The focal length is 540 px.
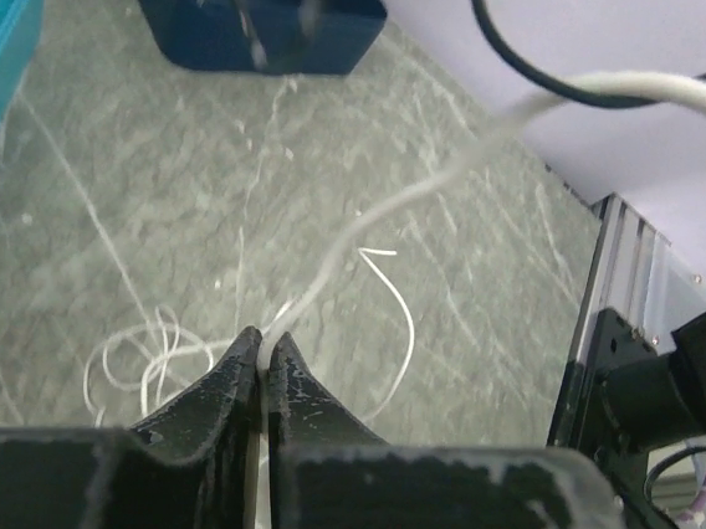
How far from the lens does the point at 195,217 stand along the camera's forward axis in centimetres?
32.4

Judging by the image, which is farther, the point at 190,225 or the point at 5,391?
the point at 190,225

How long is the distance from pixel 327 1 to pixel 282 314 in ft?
1.021

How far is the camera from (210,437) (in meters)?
0.074

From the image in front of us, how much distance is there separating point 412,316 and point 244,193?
145mm

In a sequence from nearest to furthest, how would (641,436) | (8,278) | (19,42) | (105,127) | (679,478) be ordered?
(8,278), (19,42), (105,127), (641,436), (679,478)

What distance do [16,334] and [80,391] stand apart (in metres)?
0.041

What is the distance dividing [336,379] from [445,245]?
169 millimetres

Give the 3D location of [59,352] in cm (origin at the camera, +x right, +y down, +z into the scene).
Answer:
(-14.2, 4.2, 24.4)

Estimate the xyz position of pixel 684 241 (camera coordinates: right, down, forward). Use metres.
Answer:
(0.378, -0.026, 0.661)

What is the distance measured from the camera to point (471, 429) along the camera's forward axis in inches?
14.53

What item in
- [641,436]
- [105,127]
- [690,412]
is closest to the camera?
[105,127]

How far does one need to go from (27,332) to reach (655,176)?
0.634m

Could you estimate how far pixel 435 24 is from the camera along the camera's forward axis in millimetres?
616

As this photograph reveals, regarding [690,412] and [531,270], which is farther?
[531,270]

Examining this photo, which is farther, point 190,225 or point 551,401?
point 551,401

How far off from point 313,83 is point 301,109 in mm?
39

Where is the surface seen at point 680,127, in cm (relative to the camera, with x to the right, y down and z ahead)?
(33.1, -14.0, 58.8)

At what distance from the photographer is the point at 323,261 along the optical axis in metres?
0.363

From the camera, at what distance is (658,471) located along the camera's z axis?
413mm

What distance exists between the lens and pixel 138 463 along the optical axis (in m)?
0.036

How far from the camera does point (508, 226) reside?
508 mm

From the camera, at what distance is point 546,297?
48.8 cm
